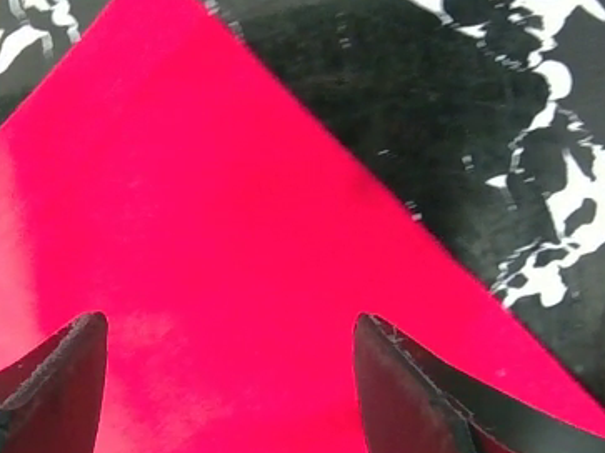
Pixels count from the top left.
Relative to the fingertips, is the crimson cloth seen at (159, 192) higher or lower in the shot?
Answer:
Higher.
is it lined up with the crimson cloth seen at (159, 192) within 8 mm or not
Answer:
no
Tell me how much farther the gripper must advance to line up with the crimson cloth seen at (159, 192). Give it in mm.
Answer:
Roughly 44 mm.
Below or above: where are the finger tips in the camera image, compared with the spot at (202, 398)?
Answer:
Above.
